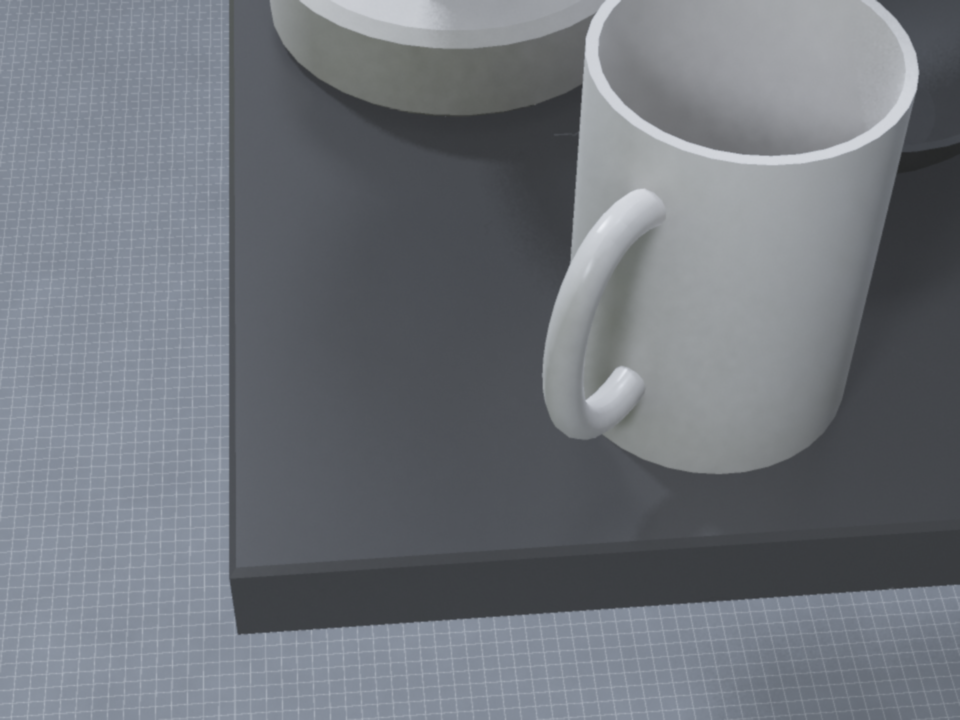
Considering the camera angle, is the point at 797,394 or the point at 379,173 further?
the point at 379,173

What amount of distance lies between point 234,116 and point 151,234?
1.00m

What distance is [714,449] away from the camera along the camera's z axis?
0.50 meters

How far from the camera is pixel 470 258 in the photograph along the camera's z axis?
0.56 meters

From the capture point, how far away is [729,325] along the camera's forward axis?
460 mm

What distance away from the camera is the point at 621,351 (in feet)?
1.59

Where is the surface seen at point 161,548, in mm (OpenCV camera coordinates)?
(-234, 139, 1355)

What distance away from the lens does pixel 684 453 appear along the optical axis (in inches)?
19.63

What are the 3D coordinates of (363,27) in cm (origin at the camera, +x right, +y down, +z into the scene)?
(-3.7, -10.5, 58.2)

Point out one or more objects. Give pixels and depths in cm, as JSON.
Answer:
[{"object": "mug", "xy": [725, 232], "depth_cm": 43.7}]

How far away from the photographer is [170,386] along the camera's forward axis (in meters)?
1.46

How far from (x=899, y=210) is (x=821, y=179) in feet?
0.52

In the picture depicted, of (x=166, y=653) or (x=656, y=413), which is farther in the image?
(x=166, y=653)

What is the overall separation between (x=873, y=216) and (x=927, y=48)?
0.606 feet

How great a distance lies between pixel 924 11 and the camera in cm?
61.8

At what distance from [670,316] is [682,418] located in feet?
0.12

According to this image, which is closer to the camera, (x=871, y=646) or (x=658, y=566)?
(x=658, y=566)

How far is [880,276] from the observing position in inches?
21.88
